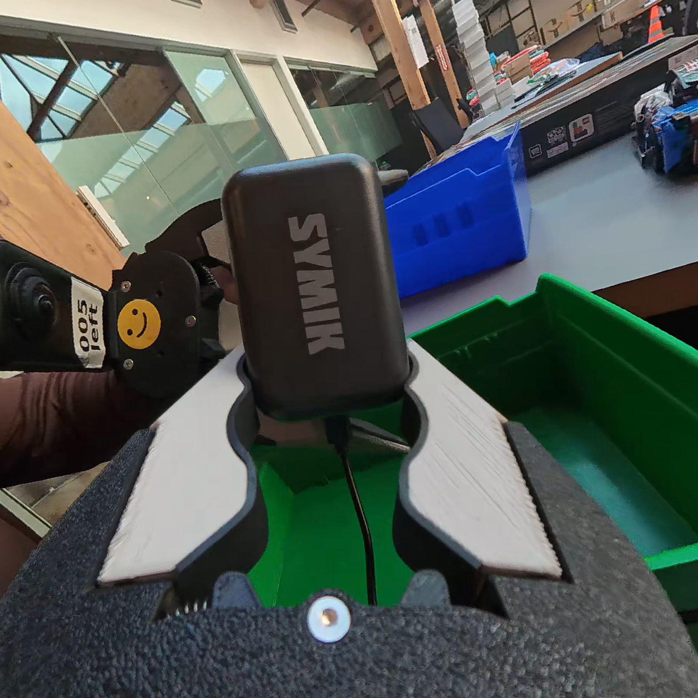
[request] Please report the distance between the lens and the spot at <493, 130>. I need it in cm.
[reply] Approximately 79.7 cm.
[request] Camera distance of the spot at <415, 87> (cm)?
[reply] Approximately 439.3 cm.
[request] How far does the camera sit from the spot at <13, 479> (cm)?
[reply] Approximately 36.7 cm.
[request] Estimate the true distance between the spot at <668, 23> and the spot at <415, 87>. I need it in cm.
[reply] Approximately 282.6 cm.
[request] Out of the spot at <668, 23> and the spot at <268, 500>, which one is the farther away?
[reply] The spot at <668, 23>.
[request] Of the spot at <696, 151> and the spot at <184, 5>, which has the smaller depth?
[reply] The spot at <696, 151>.
